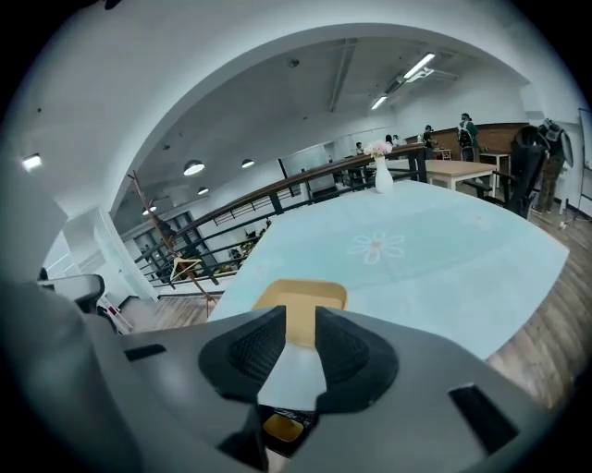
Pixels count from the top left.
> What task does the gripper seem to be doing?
The gripper seems to be handling a yellowish tray-like object at the edge of a pale blue table.
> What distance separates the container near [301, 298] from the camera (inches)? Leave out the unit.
10.6
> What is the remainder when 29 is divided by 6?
The remainder is 5, since 6 times 4 is 24.
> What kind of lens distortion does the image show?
Strong fisheye curvature with dark corners.
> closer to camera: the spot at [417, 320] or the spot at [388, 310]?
spot at [417, 320]
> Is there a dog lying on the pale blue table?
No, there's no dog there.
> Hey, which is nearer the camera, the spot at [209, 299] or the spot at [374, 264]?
spot at [374, 264]
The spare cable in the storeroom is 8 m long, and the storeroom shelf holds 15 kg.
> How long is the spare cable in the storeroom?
The spare cable in the storeroom is 8 m long.
